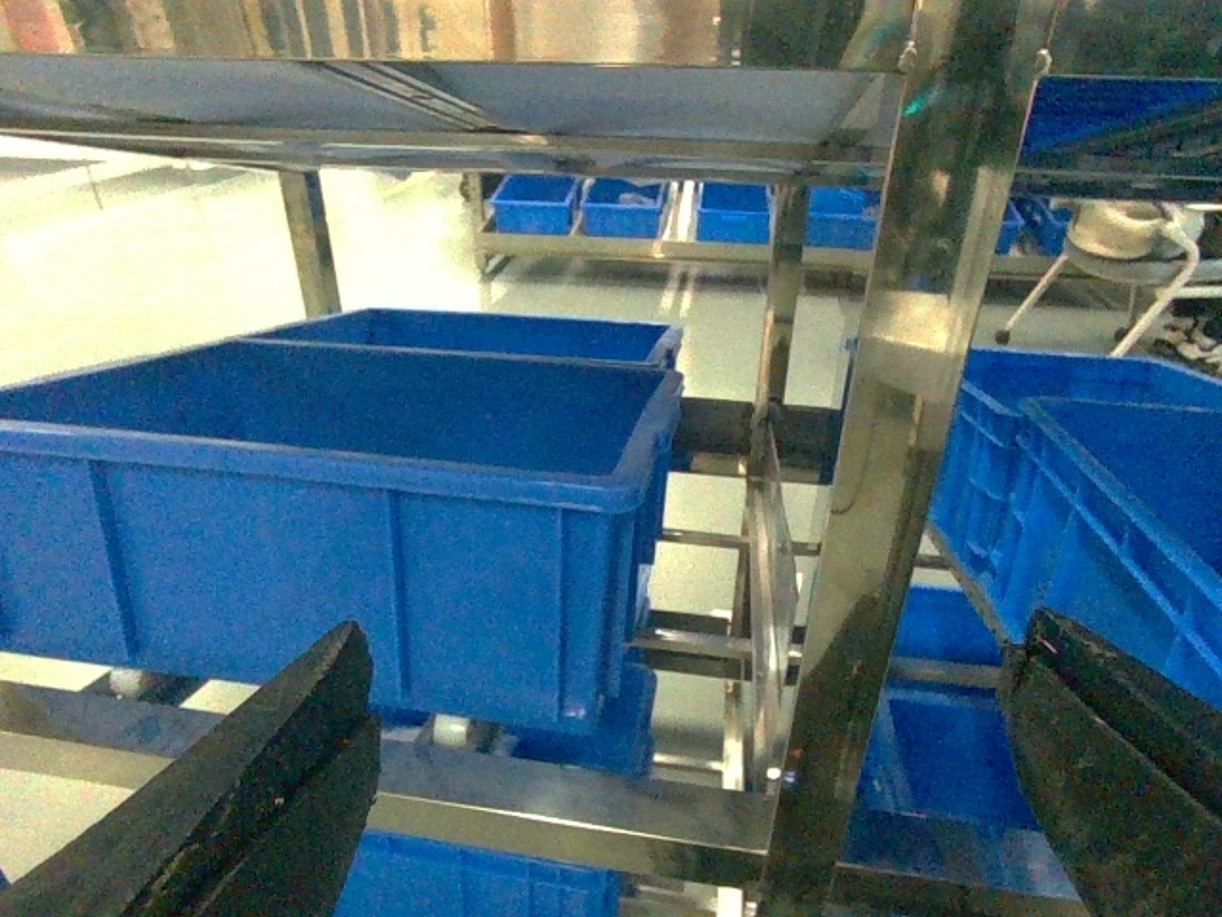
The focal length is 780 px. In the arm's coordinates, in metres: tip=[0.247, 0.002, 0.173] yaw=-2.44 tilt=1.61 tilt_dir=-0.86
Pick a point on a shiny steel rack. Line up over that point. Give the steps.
Shiny steel rack: at (575, 805)
Where the gripper would land: below the image
Offset right in the image ≈ -0.039 m
Offset up in the image ≈ 0.223 m
Image right, in the arm's axes = (cos(yaw), sin(yaw)) = (cos(-2.44), sin(-2.44)) = (-0.764, -0.645)
Image up, in the arm's axes = (-sin(yaw), cos(yaw)) = (0.645, -0.764)
Move = offset right × image right + offset up × image up = -0.039 × (-0.764, -0.645) + 0.223 × (0.645, -0.764) = (0.174, -0.145) m
New position = tip + move = (0.247, 0.002) + (0.174, -0.145) = (0.421, -0.143) m
Distance to move = √(0.174² + (-0.145)²) = 0.226 m
Lined up already (within 0.02 m)? 0.226 ≥ 0.02, so no
